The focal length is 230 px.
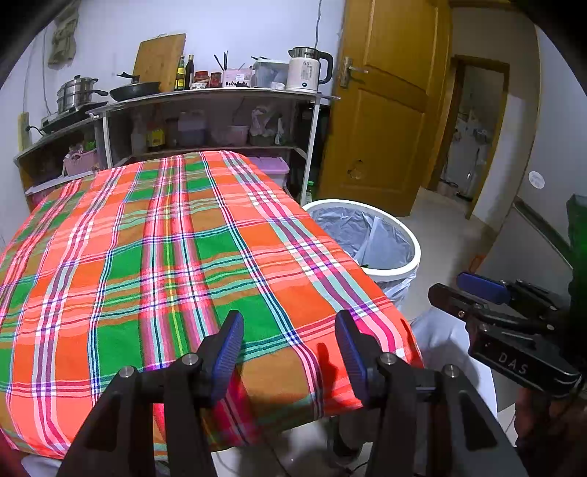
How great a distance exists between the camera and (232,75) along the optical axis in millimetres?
817

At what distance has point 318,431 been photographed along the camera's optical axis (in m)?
0.491

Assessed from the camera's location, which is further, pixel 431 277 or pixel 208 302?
pixel 431 277

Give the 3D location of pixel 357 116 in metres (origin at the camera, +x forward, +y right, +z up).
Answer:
(1.029, 0.362, 0.771)

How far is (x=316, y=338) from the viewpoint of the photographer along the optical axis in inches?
6.56

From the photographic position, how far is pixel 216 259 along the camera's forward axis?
222 mm

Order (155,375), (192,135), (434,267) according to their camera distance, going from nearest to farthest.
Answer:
1. (155,375)
2. (192,135)
3. (434,267)

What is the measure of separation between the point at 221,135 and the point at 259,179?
0.936m

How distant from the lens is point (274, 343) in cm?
15.7

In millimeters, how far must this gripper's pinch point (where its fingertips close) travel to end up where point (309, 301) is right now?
67

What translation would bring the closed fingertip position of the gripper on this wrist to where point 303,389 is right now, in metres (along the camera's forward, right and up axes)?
(0.005, 0.009, -0.057)

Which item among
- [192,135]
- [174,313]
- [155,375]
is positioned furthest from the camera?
[192,135]

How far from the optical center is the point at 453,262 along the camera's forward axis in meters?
1.219

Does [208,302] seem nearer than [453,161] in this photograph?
Yes

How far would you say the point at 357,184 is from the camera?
1.319 metres

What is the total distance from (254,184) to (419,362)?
0.371m

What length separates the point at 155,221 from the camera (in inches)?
10.38

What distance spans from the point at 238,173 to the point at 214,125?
95.3 cm

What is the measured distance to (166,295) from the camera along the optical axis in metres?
0.174

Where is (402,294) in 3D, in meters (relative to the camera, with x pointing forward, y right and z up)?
(0.343, 0.187, -0.064)

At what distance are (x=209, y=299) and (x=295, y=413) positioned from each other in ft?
0.378

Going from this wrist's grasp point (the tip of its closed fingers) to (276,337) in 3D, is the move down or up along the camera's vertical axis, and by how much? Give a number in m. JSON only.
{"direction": "down", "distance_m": 0.027}

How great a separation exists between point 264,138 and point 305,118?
0.958 ft

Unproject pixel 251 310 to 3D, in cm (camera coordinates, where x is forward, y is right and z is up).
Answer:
(17.9, -3.3, -4.5)

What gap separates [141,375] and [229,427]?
0.080 m

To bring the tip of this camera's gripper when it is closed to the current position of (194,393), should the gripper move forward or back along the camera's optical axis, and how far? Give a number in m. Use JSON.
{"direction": "back", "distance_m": 0.068}

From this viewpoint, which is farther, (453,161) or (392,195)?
(453,161)
